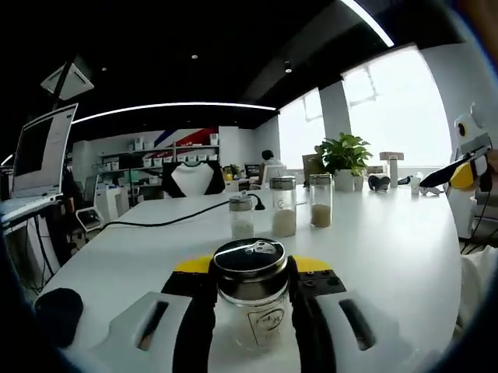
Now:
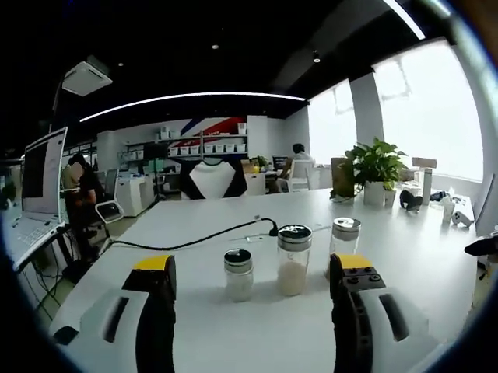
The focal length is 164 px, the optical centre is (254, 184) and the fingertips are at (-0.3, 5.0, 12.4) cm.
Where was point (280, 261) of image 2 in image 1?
[273, 211]
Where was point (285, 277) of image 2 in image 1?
[279, 223]
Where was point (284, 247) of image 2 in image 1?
[276, 187]
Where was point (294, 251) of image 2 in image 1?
[285, 190]
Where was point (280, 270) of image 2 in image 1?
[274, 218]
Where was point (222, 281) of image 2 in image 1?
[223, 236]
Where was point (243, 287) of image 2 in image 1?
[247, 229]
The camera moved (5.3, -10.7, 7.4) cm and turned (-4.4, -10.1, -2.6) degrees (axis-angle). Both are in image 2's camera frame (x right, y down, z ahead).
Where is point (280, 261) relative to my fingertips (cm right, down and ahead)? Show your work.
Same point in image 1: (273, 211)
Lens distortion: too large to triangulate
Depth by eye ≈ 23.4 cm
Right of the camera ≈ 4.1 cm
Down from the camera ≈ 12.0 cm
Offset = (right, down, depth) - fingertips = (4.1, 12.0, 23.4) - (-0.3, 5.0, 12.4) = (4.4, 7.0, 11.0) cm
Between the fingers? no
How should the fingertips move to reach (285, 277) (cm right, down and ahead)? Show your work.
Same point in image 1: (279, 223)
Lens distortion: too large to triangulate
Depth by eye ≈ 23.2 cm
Right of the camera ≈ 5.0 cm
Down from the camera ≈ 15.0 cm
Offset = (right, down, depth) - fingertips = (5.0, 15.0, 23.2) - (-0.3, 5.0, 12.4) = (5.3, 10.0, 10.8) cm
Between the fingers? no
